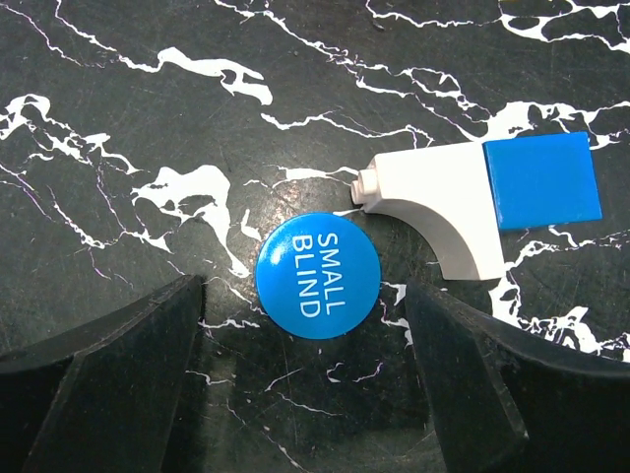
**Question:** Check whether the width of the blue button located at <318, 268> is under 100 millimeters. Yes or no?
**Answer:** Yes

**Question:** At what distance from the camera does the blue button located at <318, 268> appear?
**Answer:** About 153 millimeters

